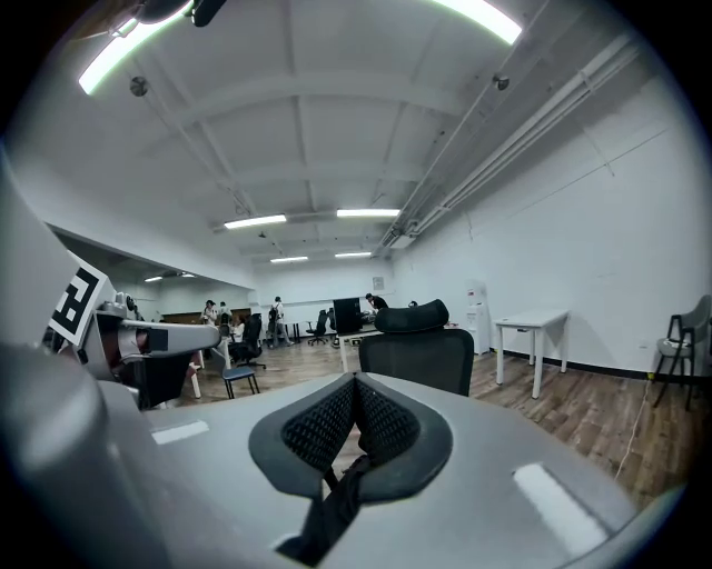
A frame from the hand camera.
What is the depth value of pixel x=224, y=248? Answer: 4.12 m
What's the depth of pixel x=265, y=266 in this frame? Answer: 5.59 m
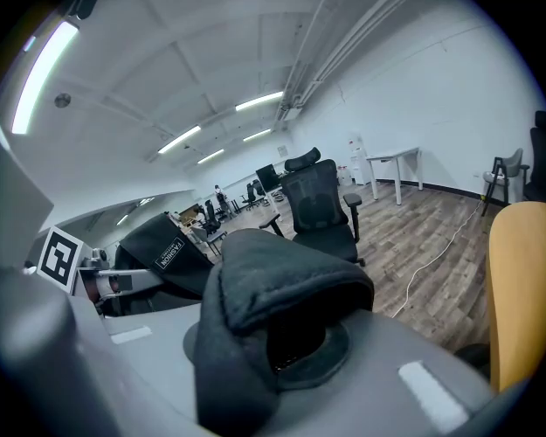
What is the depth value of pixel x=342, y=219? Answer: 1.02 m
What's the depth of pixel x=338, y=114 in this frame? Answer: 2.81 m
